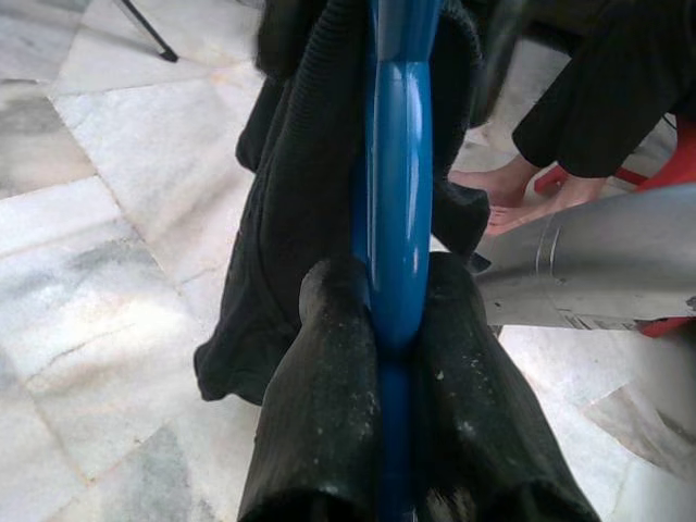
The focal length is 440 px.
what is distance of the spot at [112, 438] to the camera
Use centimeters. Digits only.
68.2
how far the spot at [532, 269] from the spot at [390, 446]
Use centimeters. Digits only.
30.7
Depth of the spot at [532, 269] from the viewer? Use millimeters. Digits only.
340
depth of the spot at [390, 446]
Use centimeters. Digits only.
6.8
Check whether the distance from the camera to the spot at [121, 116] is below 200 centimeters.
yes
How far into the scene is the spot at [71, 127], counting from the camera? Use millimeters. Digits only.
904
